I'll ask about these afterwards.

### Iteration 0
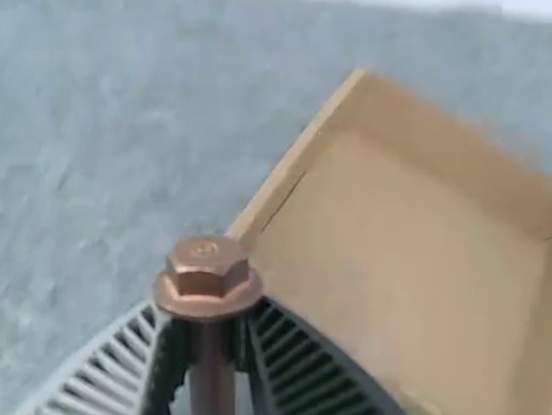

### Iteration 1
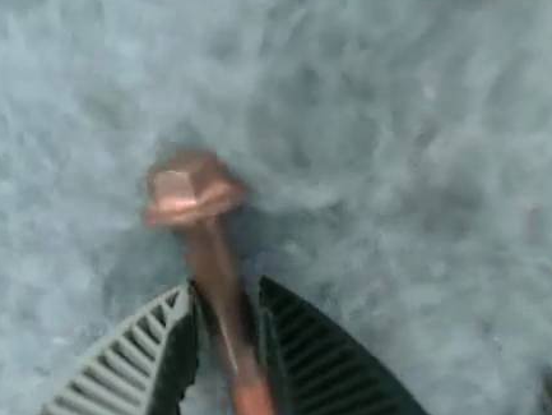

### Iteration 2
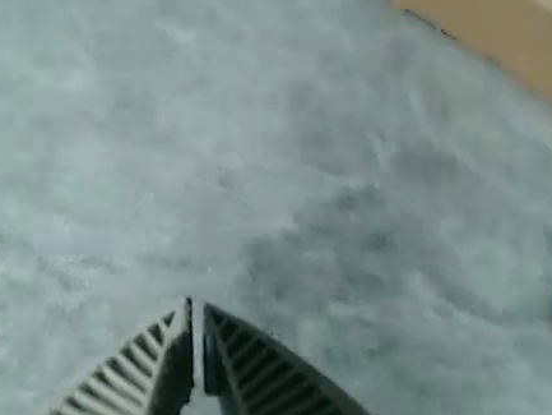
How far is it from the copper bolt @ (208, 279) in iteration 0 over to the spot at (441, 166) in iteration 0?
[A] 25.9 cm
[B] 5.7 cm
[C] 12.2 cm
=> A
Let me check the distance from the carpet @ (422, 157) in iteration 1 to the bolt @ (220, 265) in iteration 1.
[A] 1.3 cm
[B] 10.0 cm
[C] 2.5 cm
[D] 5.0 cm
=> D
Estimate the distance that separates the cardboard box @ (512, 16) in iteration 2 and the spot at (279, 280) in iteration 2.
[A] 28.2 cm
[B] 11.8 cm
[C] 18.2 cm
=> B
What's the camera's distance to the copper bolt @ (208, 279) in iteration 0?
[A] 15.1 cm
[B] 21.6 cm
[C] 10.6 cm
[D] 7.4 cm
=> C
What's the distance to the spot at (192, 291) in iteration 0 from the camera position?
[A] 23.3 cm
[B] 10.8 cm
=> B
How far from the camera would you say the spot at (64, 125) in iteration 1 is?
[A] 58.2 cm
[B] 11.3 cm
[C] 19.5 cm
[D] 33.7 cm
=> B
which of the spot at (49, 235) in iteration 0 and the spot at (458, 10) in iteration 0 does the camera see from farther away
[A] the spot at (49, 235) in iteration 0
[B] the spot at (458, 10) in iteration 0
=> B
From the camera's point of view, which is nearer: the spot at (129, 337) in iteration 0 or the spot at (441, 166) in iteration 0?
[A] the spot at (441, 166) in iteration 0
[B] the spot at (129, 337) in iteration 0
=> B
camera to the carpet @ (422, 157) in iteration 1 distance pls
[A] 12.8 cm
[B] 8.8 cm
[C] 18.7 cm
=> A
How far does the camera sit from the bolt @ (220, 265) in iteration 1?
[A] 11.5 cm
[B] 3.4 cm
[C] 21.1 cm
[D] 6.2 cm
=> A
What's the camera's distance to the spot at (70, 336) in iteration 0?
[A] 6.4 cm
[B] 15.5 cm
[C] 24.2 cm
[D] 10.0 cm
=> C
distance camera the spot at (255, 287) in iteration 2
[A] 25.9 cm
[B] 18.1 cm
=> B
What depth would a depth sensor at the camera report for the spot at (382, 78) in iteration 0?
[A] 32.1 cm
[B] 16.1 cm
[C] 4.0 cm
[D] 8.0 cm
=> A
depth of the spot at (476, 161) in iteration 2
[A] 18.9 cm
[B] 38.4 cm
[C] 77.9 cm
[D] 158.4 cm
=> A
